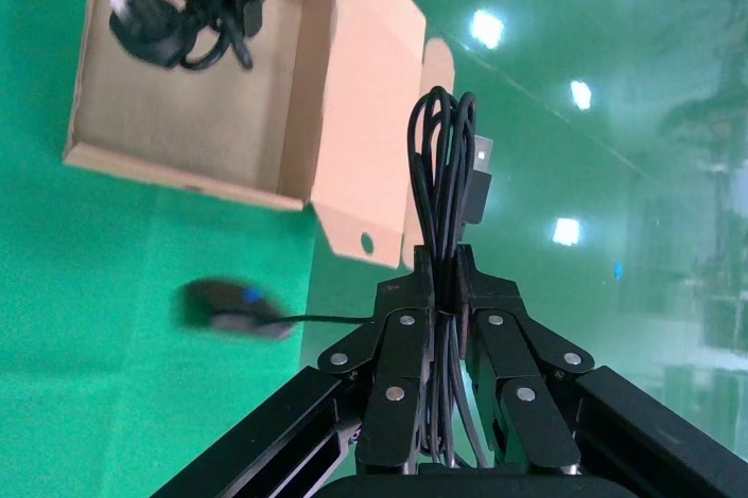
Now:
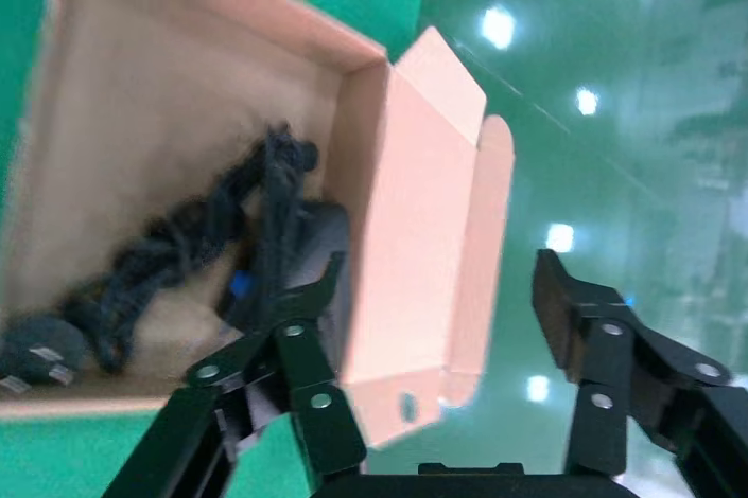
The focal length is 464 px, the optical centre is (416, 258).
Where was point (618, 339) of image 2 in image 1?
on the gripper
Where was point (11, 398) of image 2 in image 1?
[68, 151]
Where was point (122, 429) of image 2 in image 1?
[143, 201]
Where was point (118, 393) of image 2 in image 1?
[138, 164]
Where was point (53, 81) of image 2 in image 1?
out of view
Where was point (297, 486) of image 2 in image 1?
[277, 278]
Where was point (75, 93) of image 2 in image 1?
out of view
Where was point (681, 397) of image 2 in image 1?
on the gripper
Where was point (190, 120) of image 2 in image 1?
out of view
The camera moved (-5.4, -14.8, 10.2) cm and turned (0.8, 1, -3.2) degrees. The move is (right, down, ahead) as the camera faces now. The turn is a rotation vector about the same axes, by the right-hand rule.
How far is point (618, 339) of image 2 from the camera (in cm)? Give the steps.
In image 1: it moves with the camera, so can't triangulate
Depth ≈ 10.9 cm
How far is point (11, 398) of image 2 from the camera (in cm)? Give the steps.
In image 1: (68, 151)
Lens distortion: small
Without the rotation = (68, 151) rotated by (-0.8, -1, 3.2) degrees = (63, 137)
Shift in y = 137 - 398 = -261 px
Pixels from centre = 137 - 258 = -121 px
Depth = (focal length × move down - pixels from centre × move ahead) / shift = (464 × (-14.8) - (-121) × 10.2) / (-261) = (-6867.2 - (-1234.2)) / (-261) = -5633 / (-261) = 21.6 cm
